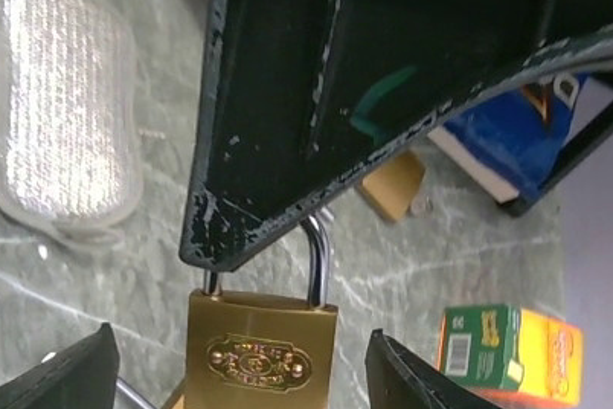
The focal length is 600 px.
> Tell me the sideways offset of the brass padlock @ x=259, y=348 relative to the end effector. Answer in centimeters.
0.5 right
